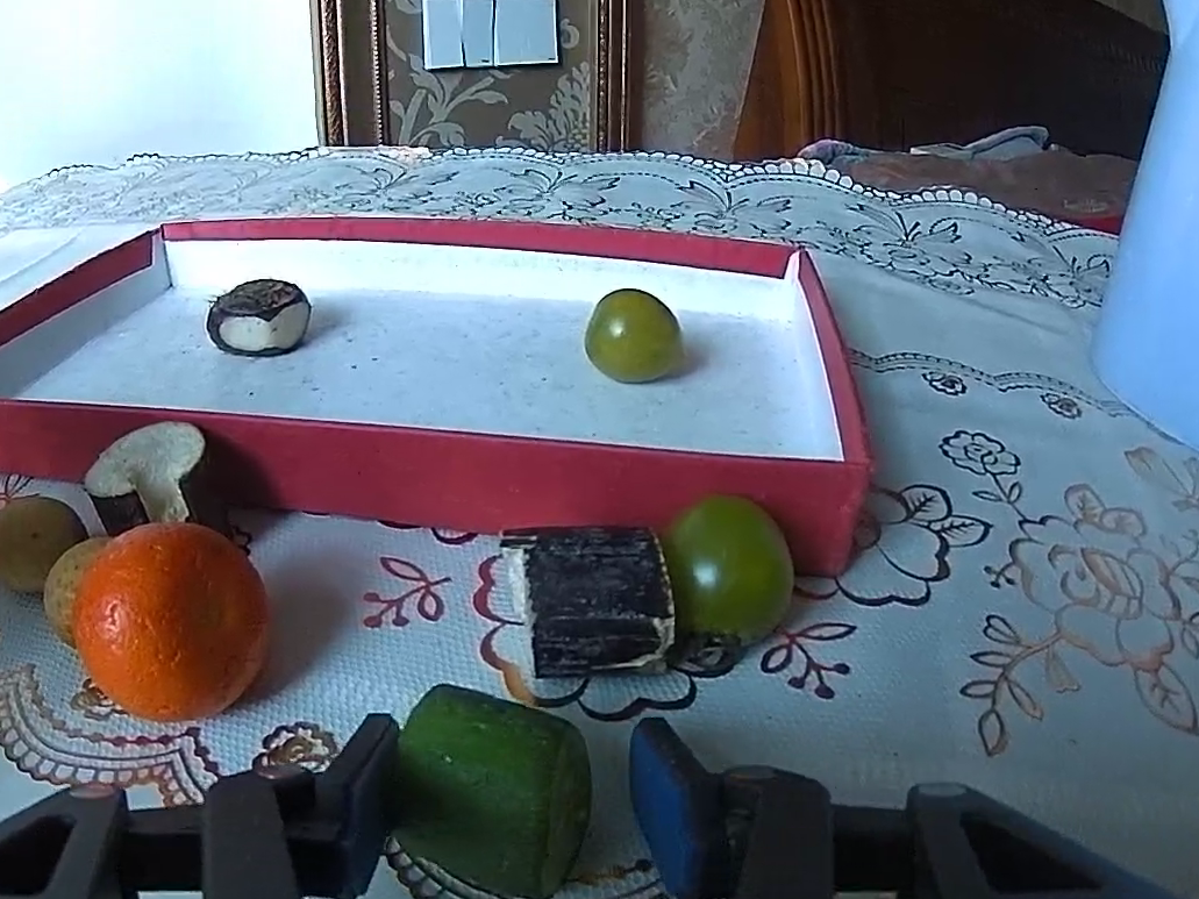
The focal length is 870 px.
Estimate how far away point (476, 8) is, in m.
0.88
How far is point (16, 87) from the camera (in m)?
0.75
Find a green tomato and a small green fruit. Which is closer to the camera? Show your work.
Green tomato: pixel (729, 565), depth ≈ 18.2 cm
Small green fruit: pixel (632, 335), depth ≈ 29.0 cm
Depths: 18.2 < 29.0
Closer to the camera: green tomato
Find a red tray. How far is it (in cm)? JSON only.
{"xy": [380, 468], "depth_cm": 22.4}
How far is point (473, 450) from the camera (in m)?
0.21
